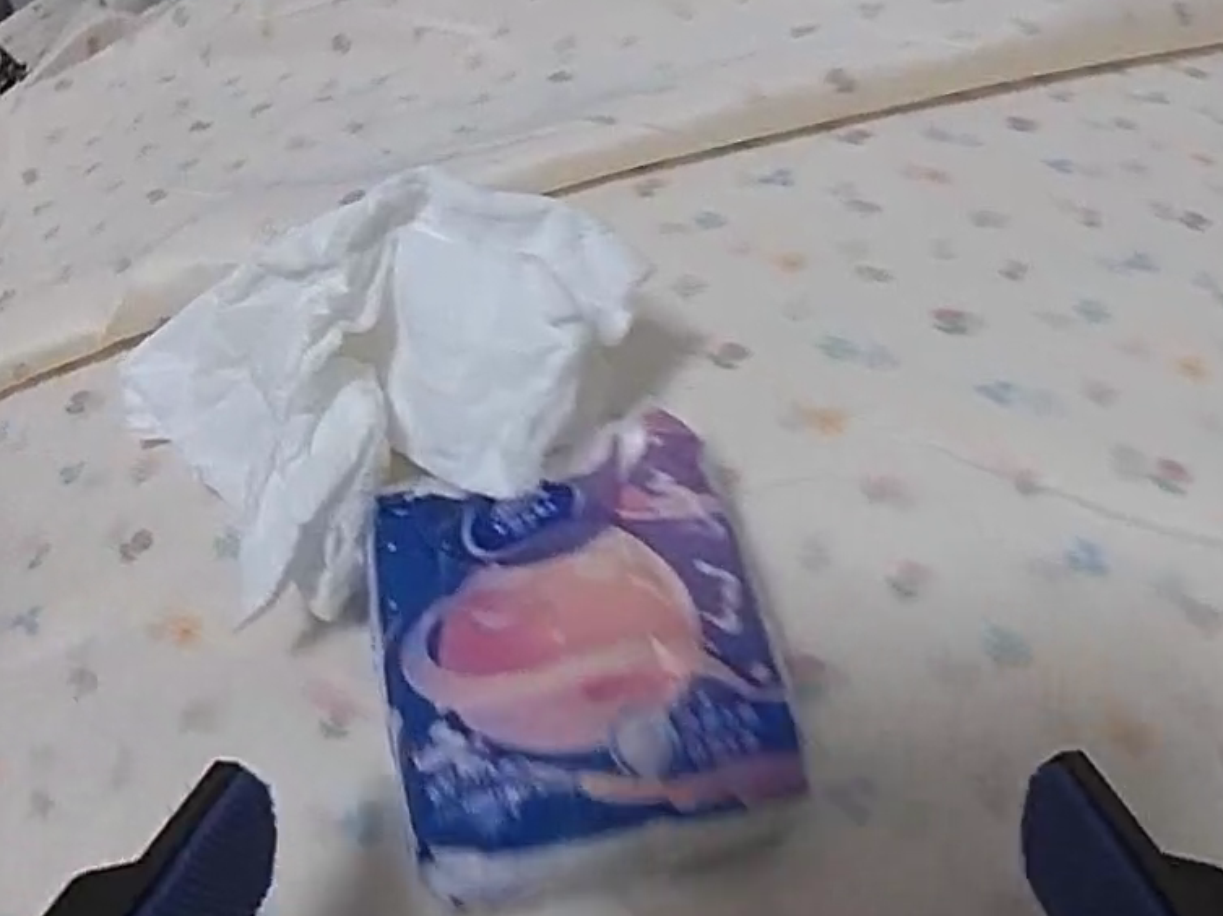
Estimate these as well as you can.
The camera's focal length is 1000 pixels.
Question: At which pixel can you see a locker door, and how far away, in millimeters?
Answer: I can't find the locker door in this picture.

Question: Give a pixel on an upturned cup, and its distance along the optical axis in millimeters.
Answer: This image doesn't seem to have an upturned cup in it.

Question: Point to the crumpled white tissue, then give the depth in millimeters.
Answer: (418,332), 160 millimeters

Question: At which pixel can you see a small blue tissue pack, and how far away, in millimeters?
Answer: (580,673), 131 millimeters

